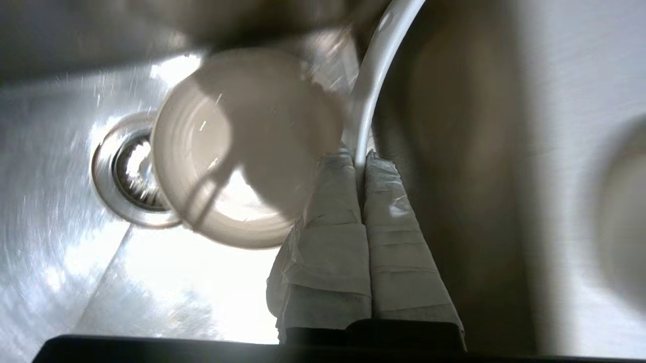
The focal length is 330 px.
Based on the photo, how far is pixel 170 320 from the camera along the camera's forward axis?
34.9 centimetres

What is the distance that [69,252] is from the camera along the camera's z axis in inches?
13.16

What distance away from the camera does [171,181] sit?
34.1 centimetres

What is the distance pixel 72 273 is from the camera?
334 millimetres

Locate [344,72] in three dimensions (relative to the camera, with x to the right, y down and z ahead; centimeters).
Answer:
(2.3, -12.9, 37.7)

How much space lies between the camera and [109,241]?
0.341 metres

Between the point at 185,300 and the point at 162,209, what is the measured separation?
0.334 ft

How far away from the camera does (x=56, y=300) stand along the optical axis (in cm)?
32.9

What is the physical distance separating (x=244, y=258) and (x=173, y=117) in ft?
0.561

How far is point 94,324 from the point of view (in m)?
0.338

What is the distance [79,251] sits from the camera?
336mm

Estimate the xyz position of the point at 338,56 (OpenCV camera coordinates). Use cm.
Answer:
(1.6, -14.8, 37.7)

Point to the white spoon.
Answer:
(376, 75)

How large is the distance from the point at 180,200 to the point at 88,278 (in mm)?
124
